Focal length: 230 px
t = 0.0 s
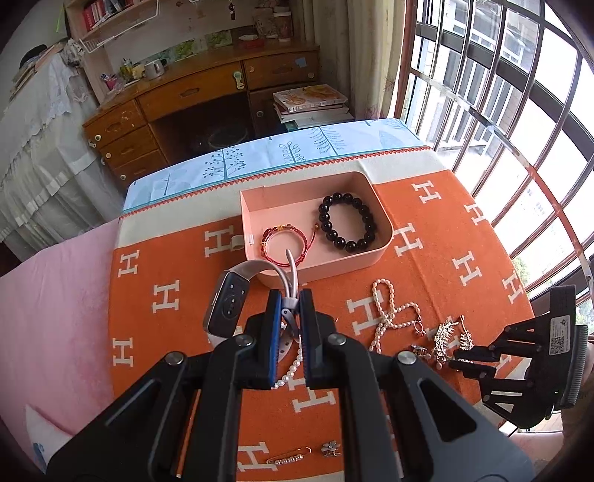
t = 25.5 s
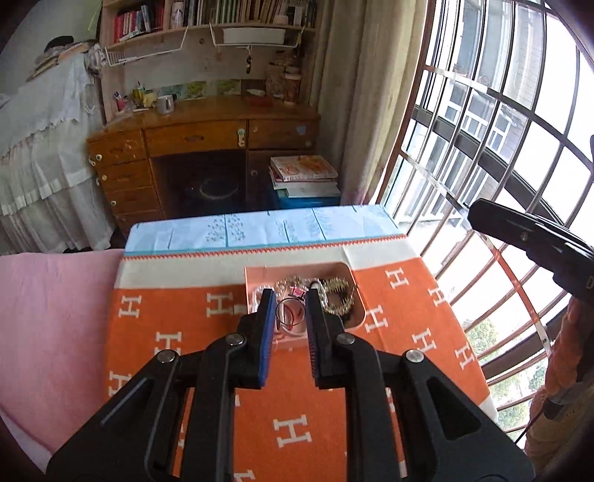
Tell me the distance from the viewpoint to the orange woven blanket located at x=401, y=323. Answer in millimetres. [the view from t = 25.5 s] 355 millimetres.
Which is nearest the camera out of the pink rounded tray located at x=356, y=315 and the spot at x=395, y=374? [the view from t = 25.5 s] The spot at x=395, y=374.
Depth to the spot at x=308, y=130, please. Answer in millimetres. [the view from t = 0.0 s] 453 millimetres.
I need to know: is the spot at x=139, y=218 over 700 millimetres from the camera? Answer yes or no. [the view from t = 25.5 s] Yes.
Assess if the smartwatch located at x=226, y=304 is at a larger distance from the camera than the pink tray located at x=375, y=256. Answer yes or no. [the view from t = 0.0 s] No.
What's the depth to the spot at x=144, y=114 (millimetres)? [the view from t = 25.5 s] 917 millimetres.
